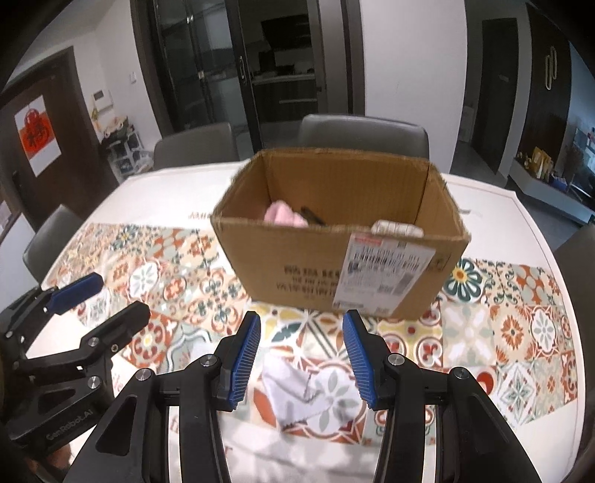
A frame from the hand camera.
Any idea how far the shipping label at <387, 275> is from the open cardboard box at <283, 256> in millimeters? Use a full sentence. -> Measured point to point, the shipping label at <387, 275> and the open cardboard box at <283, 256> are 98 mm apart.
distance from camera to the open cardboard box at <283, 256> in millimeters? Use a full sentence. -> From where the picture was taken, the open cardboard box at <283, 256> is about 211 mm away.
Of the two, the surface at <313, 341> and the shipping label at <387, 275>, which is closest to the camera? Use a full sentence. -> Comparing the surface at <313, 341> with the shipping label at <387, 275>, the nearer to the camera is the shipping label at <387, 275>.
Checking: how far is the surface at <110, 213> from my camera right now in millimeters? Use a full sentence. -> Measured from the camera, the surface at <110, 213> is 565 mm away.
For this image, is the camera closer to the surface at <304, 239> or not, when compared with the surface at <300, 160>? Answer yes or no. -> yes
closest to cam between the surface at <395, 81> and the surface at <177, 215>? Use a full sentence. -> Checking the surface at <395, 81> against the surface at <177, 215>, the one with less depth is the surface at <177, 215>.
